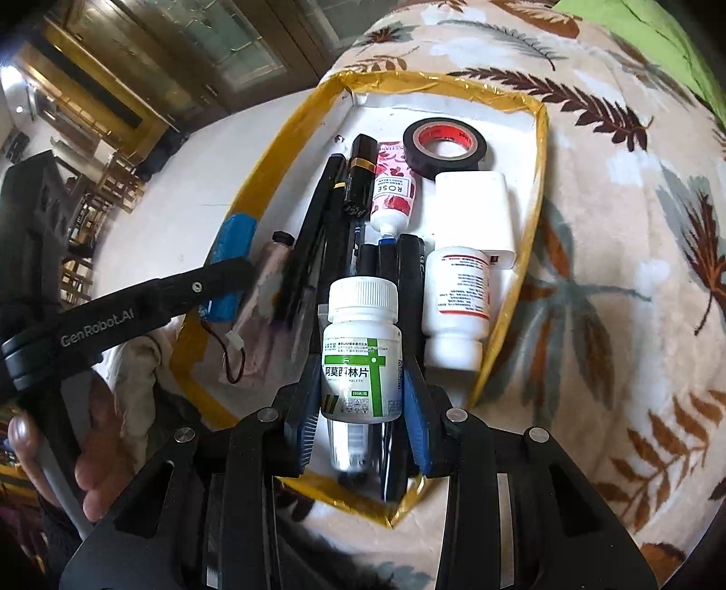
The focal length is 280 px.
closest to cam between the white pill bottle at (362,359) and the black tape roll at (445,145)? white pill bottle
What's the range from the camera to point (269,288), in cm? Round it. 18
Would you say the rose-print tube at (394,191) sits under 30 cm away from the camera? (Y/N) Y
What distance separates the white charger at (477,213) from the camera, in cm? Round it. 14
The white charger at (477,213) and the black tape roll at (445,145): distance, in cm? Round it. 9
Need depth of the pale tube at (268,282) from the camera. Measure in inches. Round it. 7
